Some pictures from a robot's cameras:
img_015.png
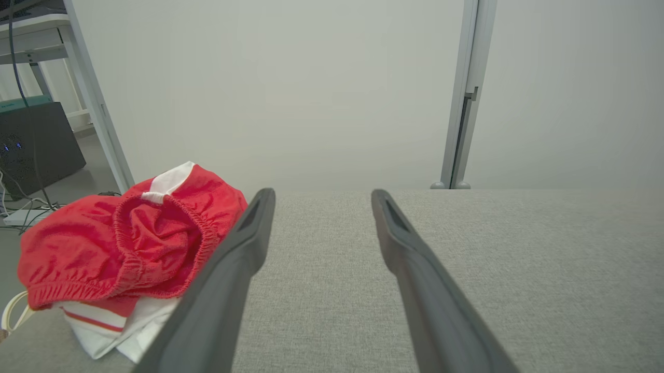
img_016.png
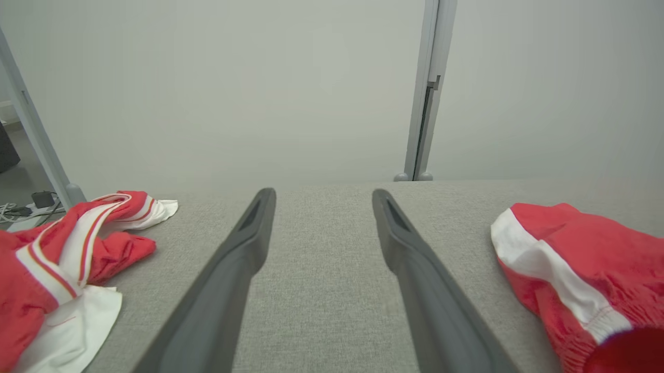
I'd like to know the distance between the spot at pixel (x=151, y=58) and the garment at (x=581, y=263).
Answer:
79.4 cm.
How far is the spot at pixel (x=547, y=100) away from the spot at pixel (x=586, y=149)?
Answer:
22.4 cm.
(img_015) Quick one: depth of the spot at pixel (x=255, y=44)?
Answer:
62.4 cm.
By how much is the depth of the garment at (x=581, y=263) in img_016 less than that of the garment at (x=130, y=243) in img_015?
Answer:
5.3 cm.
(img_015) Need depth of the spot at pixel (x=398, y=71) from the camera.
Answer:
62.4 cm.
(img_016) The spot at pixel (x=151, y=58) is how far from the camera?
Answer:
57.2 cm.
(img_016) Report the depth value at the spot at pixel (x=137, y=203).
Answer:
31.3 cm.
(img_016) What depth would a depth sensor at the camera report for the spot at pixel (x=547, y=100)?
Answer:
64.0 cm.
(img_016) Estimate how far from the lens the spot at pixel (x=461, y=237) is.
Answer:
28.7 cm.
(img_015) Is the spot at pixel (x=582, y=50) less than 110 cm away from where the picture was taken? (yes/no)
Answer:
Yes.
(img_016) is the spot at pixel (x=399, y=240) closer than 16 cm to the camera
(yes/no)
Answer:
Yes.
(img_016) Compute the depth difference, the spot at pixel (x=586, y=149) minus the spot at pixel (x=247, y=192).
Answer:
29.0 cm.
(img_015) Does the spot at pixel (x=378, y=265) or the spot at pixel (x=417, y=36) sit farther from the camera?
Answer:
The spot at pixel (x=417, y=36).
